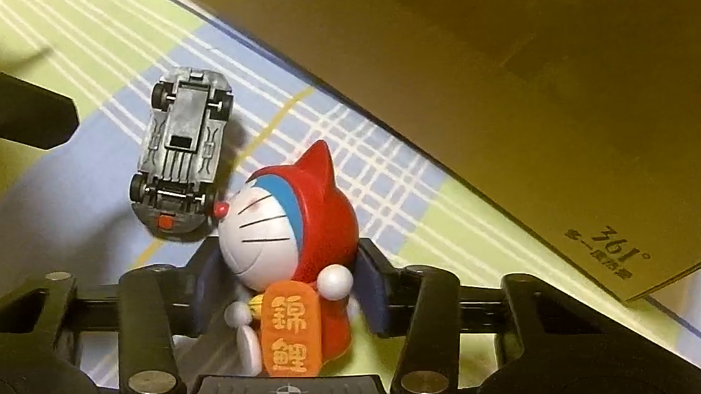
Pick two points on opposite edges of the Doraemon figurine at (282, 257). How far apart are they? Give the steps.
Physical size: about 3.7 cm
Endpoints: (226, 263), (356, 251)
Size in the image = sqrt((356 - 226)^2 + (263 - 251)^2) = 131 px
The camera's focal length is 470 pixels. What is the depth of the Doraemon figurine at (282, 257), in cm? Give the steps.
Distance = focal length * physical size / size in the image = 470 * 3.7 / 131 = 13.3 cm
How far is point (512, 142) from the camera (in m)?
0.151
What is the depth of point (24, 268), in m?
0.160
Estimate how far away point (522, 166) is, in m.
0.155
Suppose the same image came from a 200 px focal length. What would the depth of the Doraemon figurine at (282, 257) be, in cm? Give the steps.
Distance = focal length * physical size / size in the image = 200 * 3.7 / 131 = 5.6 cm
